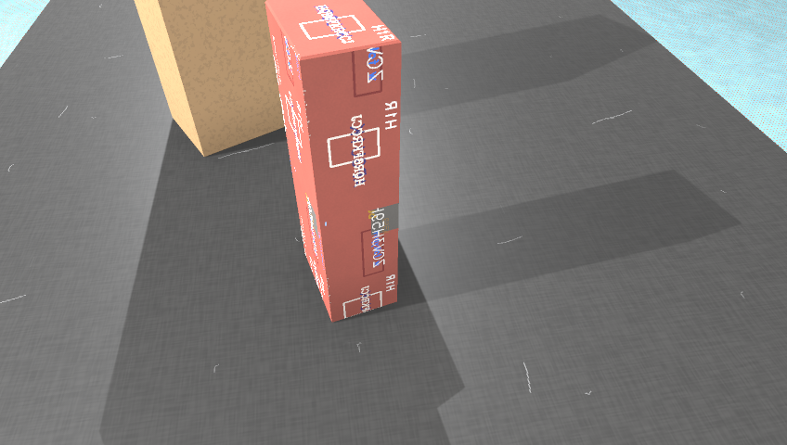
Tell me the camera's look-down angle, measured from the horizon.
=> 44 degrees
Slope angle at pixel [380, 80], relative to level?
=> 90 degrees
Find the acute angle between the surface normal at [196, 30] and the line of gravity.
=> 90 degrees
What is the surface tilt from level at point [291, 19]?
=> 0 degrees
